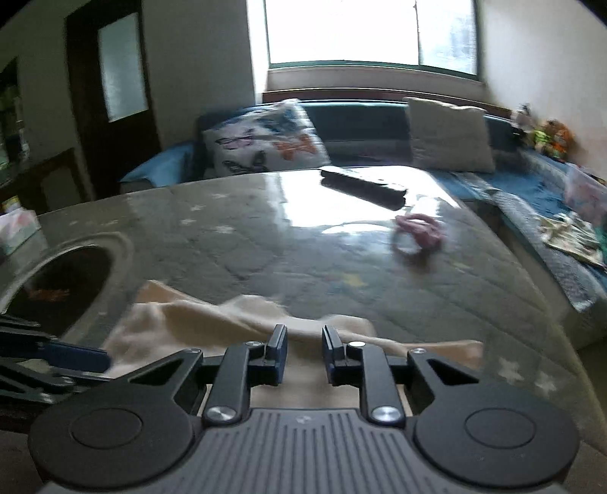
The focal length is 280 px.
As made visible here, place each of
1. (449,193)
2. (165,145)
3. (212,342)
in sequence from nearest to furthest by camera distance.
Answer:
(212,342)
(449,193)
(165,145)

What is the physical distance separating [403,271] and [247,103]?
182.1cm

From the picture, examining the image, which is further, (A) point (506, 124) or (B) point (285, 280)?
(A) point (506, 124)

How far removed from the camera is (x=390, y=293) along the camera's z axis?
239 millimetres

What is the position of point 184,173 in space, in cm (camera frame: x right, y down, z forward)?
(-67.8, -51.0, 145.8)

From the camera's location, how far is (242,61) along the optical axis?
4.847 feet

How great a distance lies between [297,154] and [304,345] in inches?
54.53

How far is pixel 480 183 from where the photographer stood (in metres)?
1.308

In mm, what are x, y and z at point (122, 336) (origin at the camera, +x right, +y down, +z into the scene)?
(-142, 57, 183)

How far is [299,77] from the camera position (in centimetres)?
200.8

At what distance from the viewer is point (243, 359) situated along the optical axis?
83mm

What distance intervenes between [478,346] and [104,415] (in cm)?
20.0

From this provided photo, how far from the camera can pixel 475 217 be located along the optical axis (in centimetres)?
34.3

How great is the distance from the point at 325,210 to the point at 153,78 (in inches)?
78.50

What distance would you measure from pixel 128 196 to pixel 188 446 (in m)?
0.621

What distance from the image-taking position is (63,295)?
26.6 centimetres

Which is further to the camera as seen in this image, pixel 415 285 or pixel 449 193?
pixel 449 193

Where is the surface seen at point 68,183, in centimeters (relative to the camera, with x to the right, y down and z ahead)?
(-217.4, -73.4, 185.3)

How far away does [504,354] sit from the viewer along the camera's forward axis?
0.555 feet

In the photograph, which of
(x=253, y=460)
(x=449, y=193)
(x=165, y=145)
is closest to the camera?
(x=253, y=460)

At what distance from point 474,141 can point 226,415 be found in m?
1.932

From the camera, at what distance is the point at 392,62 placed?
6.493 ft

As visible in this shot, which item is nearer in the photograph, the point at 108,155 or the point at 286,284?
the point at 286,284
